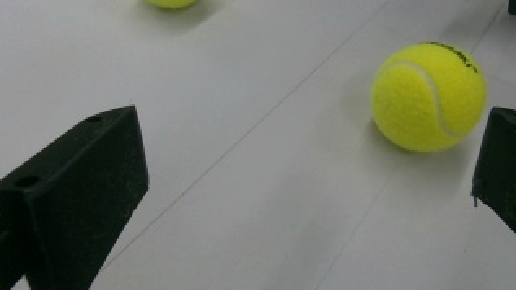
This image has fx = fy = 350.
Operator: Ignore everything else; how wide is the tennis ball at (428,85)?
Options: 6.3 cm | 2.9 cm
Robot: 6.3 cm
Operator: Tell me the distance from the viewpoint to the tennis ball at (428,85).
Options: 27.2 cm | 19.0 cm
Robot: 19.0 cm
